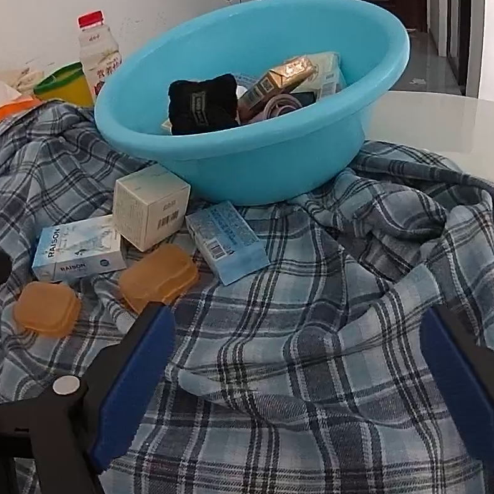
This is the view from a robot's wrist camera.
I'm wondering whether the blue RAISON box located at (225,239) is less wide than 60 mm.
yep
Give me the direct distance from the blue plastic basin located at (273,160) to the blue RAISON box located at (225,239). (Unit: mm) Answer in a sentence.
Going straight from the blue plastic basin located at (273,160) to the blue RAISON box located at (225,239) covers 71 mm.
